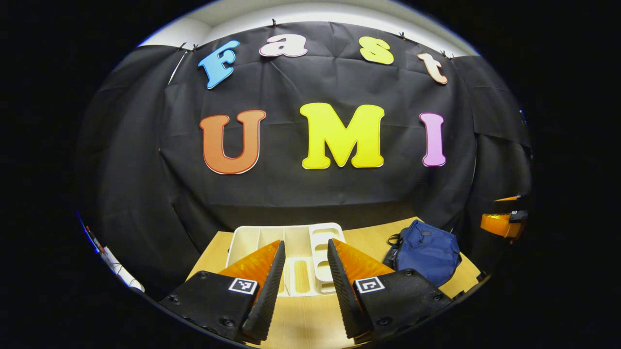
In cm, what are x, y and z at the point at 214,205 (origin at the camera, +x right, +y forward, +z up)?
(-41.1, 57.8, -13.4)

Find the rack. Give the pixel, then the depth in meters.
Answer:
(296,242), 0.459 meters

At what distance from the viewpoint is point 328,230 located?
0.430 meters

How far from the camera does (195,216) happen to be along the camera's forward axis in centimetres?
60.5

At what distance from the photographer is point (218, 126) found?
51.3 centimetres

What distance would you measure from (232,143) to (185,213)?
1.609ft

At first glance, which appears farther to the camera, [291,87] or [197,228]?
[197,228]

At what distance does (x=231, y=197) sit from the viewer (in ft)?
1.880

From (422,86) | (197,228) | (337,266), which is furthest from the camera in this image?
(197,228)

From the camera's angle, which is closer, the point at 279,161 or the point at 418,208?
the point at 279,161

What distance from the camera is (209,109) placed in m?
0.495

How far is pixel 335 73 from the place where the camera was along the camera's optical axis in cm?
47.9

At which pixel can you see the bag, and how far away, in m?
(427, 250), 0.356 m

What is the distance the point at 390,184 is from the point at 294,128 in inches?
18.72

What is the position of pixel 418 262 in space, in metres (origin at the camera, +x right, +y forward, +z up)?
(0.344, 0.327, -0.301)

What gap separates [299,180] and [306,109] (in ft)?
0.991

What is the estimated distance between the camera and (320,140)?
0.549 m

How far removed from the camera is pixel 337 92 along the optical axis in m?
0.503

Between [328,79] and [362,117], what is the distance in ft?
0.714
